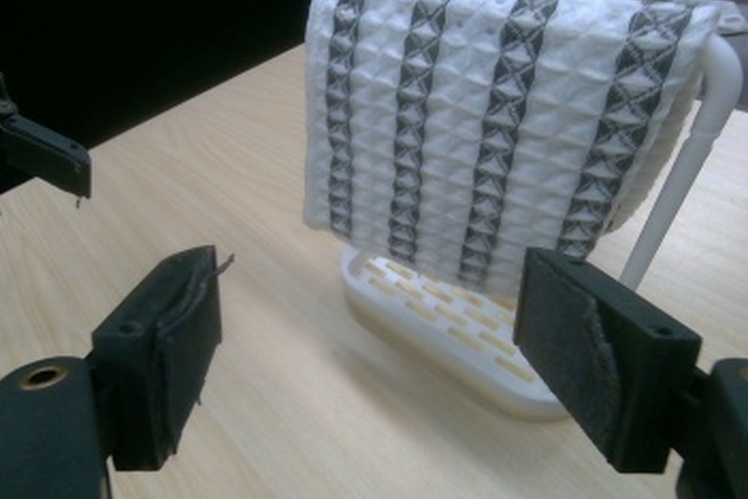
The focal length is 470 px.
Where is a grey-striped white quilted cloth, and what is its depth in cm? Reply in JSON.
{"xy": [499, 99], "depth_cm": 15.9}
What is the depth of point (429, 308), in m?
0.291
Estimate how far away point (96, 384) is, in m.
0.066
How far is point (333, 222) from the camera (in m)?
0.246
